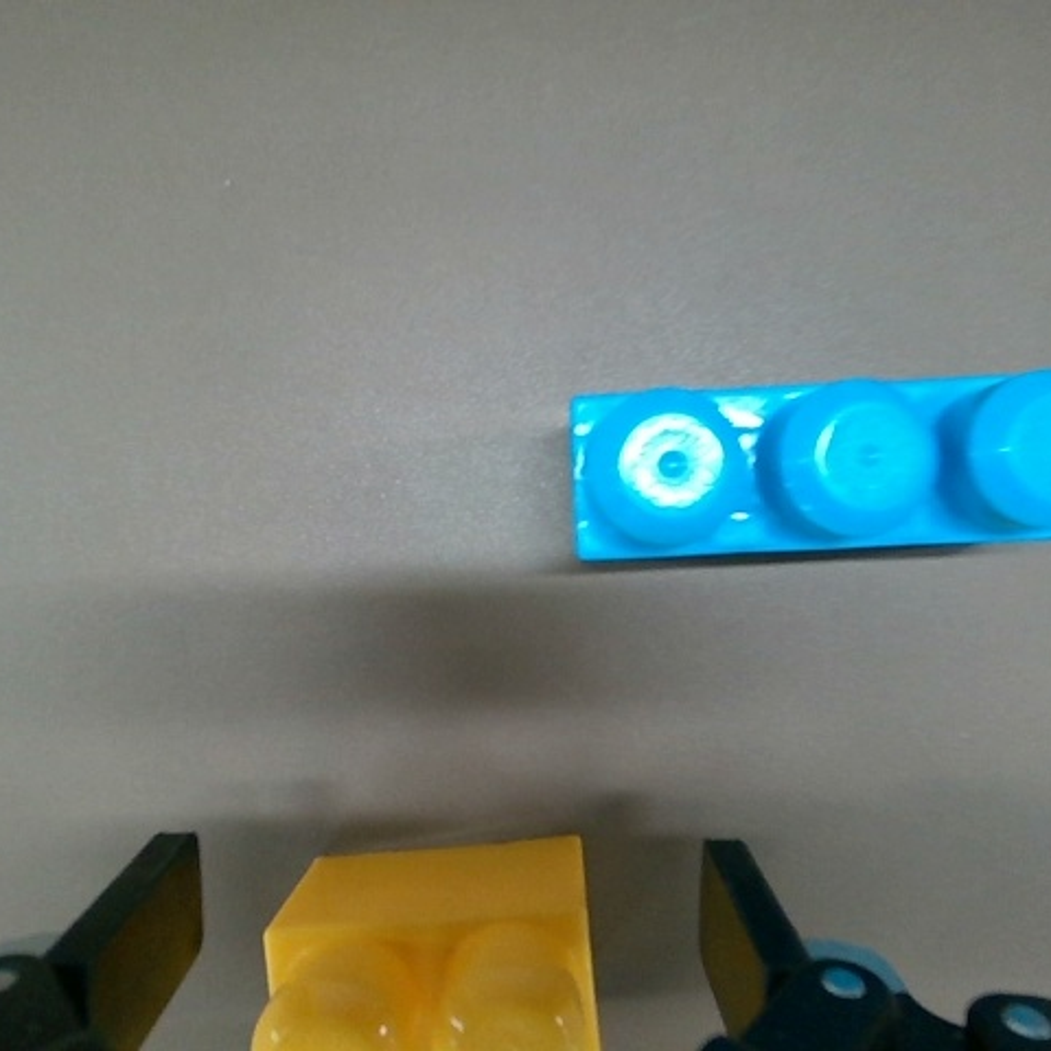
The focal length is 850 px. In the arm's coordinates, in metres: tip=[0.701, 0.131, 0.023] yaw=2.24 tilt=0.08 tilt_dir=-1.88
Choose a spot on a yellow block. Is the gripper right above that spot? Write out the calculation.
Yellow block: pixel (434, 949)
Spot straight below the gripper: (472, 792)
Error right in the picture ~ -0.005 m
Error up in the picture ~ -0.023 m
Picture right, in the arm's axes = (cos(yaw), sin(yaw)) = (cos(2.24), sin(2.24)) = (-0.620, 0.784)
Picture up, in the arm's axes = (-sin(yaw), cos(yaw)) = (-0.784, -0.620)
Move = error right * picture right + error up * picture up = -0.005 * (-0.620, 0.784) + (-0.023) * (-0.784, -0.620) = (0.021, 0.010) m
Goal = tip + move = (0.701, 0.131) + (0.021, 0.010) = (0.722, 0.141) m
Length of the move = sqrt(0.021**2 + 0.010**2) = 0.023 m
Lined up (within 0.02 m)? 0.023 >= 0.02, so no
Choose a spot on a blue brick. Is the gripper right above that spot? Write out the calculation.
Blue brick: pixel (848, 467)
Spot straight below the gripper: (472, 792)
Error right in the picture ~ 0.070 m
Error up in the picture ~ 0.072 m
Picture right, in the arm's axes = (cos(yaw), sin(yaw)) = (cos(2.24), sin(2.24)) = (-0.620, 0.784)
Picture up, in the arm's axes = (-sin(yaw), cos(yaw)) = (-0.784, -0.620)
Move = error right * picture right + error up * picture up = 0.070 * (-0.620, 0.784) + 0.072 * (-0.784, -0.620) = (-0.100, 0.010) m
Goal = tip + move = (0.701, 0.131) + (-0.100, 0.010) = (0.601, 0.141) m
Length of the move = sqrt((-0.100)**2 + 0.010**2) = 0.100 m
Lined up (within 0.02 m)? 0.100 >= 0.02, so no
